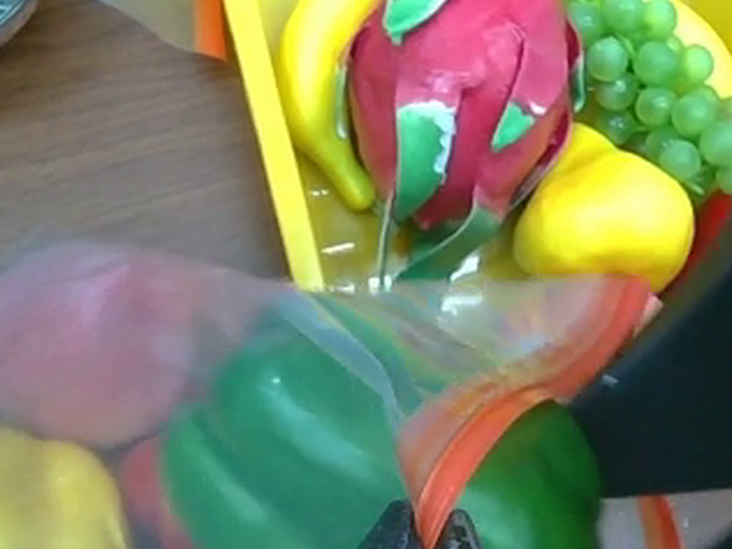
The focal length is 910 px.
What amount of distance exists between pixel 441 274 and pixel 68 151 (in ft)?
0.551

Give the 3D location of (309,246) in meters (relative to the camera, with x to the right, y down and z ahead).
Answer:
(-0.020, -0.010, 0.349)

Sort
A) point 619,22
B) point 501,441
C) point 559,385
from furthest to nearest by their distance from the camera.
point 619,22 → point 559,385 → point 501,441

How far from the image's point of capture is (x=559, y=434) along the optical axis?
0.180 meters

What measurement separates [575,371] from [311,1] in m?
0.255

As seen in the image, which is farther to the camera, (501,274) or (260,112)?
(501,274)

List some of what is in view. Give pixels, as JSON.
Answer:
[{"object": "crinkled clear zip-top bag", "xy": [191, 306]}]

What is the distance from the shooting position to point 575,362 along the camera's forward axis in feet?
0.628

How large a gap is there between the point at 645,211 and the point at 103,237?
0.229 m

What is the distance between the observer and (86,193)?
0.408m

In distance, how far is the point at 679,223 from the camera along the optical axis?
14.41 inches

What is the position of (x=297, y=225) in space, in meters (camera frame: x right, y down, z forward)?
(-0.025, -0.018, 0.351)

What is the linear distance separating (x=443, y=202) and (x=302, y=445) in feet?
0.689

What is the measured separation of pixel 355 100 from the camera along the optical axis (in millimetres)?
374

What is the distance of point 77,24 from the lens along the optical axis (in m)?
0.425

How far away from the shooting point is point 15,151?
1.343 ft

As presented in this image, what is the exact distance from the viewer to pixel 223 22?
42.4 centimetres

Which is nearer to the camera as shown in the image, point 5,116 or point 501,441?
point 501,441
